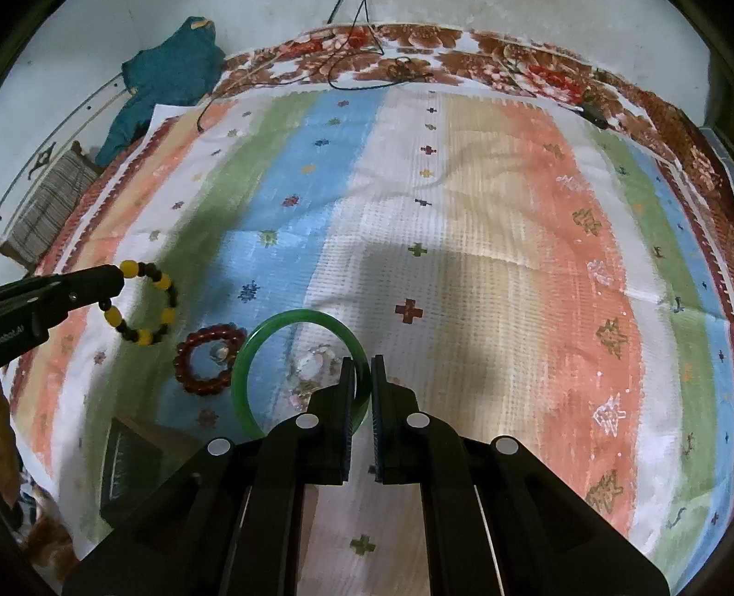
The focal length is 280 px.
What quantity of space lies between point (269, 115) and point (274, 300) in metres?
0.39

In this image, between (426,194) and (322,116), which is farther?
(322,116)

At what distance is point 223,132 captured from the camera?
408 mm

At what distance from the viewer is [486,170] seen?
284 mm

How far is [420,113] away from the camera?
14.27 inches

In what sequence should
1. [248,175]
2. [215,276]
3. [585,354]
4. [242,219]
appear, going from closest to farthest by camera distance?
[585,354]
[215,276]
[242,219]
[248,175]

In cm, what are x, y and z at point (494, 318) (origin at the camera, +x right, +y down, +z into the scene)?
(9.8, 1.6, 20.3)

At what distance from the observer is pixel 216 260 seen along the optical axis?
26.2cm

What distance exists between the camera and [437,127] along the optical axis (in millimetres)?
340

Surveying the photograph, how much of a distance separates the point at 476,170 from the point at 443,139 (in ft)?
0.26

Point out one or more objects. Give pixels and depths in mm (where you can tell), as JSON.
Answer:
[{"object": "green bangle", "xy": [294, 367]}, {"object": "dark red beaded bracelet", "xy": [208, 351]}, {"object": "striped cloth", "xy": [460, 205], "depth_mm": 257}]

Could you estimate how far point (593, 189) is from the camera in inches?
10.47

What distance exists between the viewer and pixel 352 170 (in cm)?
30.3

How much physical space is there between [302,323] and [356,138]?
10.47 inches

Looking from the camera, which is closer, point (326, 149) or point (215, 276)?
point (215, 276)

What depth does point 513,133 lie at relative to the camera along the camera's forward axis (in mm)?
327

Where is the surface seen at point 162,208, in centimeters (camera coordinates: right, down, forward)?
(-30.1, -13.2, 32.4)

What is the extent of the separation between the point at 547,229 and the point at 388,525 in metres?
0.29
